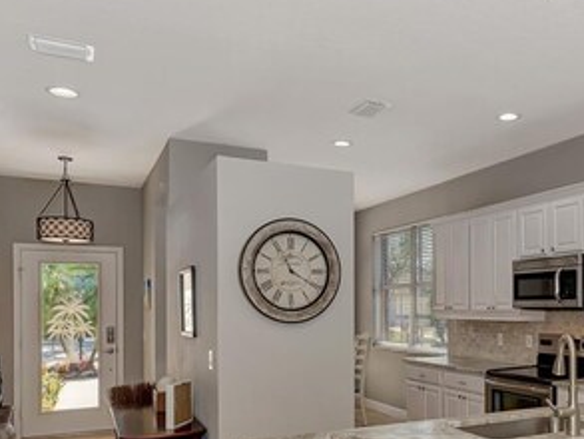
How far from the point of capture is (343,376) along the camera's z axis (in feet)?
12.1

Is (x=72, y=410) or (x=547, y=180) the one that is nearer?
(x=547, y=180)

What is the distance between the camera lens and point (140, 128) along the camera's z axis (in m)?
4.84

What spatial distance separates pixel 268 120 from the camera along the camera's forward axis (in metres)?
4.46

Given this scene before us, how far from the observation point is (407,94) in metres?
3.85

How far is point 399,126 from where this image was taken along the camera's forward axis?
4531mm

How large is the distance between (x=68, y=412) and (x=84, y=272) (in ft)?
5.08

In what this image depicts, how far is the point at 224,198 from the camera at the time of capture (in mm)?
3576

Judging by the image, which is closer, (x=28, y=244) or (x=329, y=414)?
(x=329, y=414)

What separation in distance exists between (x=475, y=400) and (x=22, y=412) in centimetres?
491

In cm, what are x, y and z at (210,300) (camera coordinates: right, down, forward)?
(-46, 49, 368)

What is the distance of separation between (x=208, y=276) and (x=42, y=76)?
144 centimetres

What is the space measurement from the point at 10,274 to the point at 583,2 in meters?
6.28

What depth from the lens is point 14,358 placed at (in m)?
6.92

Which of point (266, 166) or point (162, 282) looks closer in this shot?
point (266, 166)

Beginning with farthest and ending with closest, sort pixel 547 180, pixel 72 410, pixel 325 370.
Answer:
1. pixel 72 410
2. pixel 547 180
3. pixel 325 370

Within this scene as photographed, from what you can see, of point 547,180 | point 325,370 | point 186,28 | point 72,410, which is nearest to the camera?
point 186,28

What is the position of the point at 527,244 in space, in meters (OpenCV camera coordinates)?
(1.85, 0.19, 4.56)

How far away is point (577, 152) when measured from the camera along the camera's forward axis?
179 inches

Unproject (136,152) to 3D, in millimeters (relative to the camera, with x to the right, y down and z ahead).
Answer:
(-1278, -534, 5638)

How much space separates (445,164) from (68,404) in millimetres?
4834

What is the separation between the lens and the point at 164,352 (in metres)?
5.60

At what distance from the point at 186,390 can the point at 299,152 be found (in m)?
2.38
